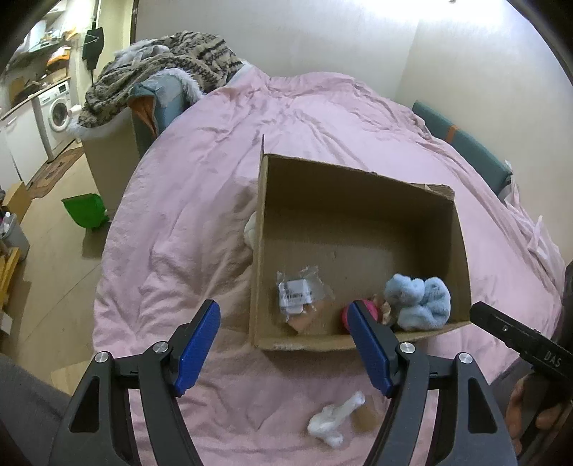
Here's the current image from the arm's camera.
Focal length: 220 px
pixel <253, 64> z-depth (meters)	1.180
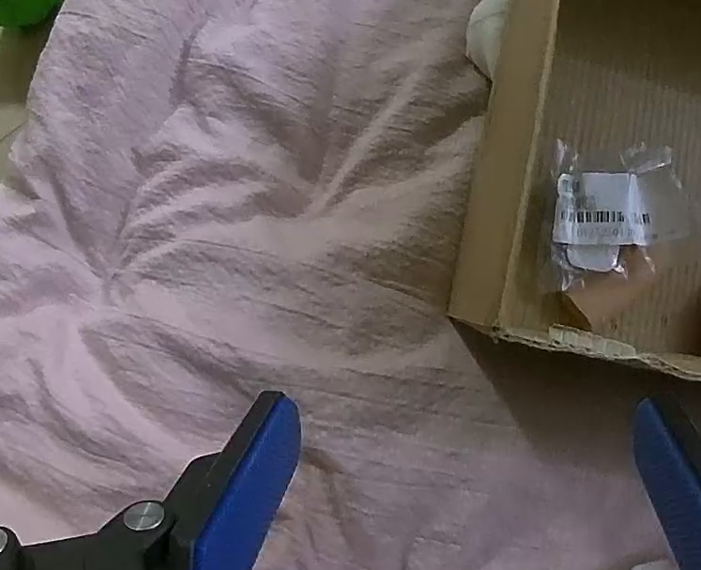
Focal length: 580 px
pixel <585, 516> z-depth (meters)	0.190
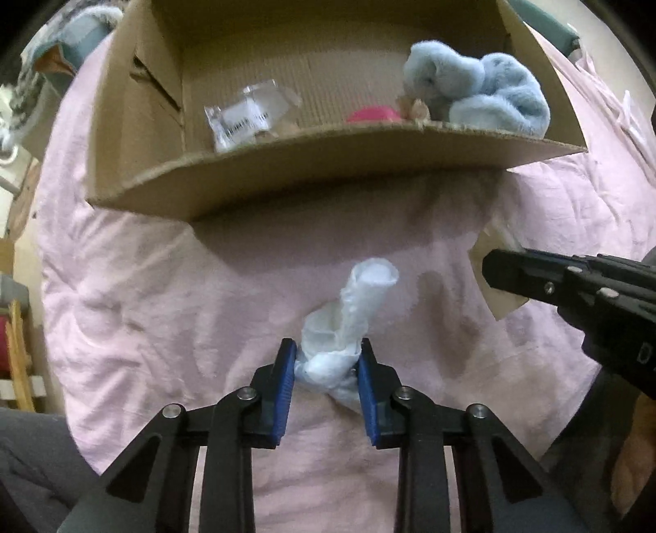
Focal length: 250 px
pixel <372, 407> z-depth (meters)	0.074
